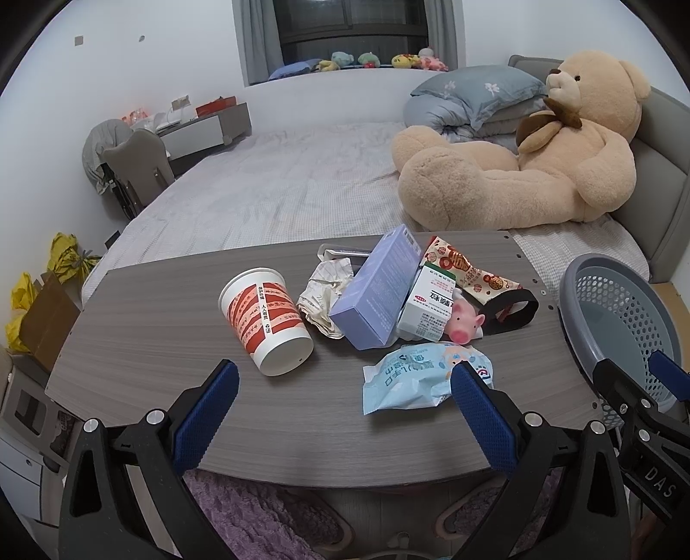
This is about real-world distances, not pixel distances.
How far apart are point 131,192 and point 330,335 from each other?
1.676 m

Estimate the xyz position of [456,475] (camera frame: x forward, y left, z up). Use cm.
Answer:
(15.2, -8.5, -14.3)

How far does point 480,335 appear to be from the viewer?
23.3 centimetres

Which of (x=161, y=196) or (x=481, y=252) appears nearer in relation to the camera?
(x=481, y=252)

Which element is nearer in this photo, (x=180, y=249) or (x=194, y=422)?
(x=194, y=422)

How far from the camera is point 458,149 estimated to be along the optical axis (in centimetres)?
67.1

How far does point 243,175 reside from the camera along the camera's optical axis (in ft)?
3.004

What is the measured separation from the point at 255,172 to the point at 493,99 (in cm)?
100.5

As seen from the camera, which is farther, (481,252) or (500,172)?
(500,172)

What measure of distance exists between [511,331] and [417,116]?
1.160 m

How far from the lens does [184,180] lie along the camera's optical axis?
1021mm

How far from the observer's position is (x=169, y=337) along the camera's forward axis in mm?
270

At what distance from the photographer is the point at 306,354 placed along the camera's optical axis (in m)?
0.232

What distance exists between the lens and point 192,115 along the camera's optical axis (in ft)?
4.473

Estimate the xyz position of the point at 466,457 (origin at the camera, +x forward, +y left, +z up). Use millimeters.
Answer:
(161, -95, -132)

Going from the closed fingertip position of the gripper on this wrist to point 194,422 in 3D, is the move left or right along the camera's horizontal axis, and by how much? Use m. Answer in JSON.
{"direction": "left", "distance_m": 0.050}

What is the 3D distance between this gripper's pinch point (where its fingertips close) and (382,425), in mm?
101

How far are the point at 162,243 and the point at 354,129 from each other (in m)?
1.218

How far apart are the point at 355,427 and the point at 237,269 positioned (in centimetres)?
26.4

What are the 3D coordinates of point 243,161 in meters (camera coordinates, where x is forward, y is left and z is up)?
(1.069, 0.476, 0.595)

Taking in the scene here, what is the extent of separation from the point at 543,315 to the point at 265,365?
0.983 feet

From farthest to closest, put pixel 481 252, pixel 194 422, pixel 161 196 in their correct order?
1. pixel 161 196
2. pixel 481 252
3. pixel 194 422

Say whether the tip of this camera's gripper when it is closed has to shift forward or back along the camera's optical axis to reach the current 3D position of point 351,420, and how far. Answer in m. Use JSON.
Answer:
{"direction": "forward", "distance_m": 0.066}

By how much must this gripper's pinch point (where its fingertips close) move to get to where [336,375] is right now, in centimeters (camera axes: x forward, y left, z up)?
(9.7, 0.8, -4.3)

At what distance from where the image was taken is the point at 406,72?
1.229 metres

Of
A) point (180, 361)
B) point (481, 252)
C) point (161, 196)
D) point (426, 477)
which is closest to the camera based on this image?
point (426, 477)

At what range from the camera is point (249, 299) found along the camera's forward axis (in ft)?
0.714
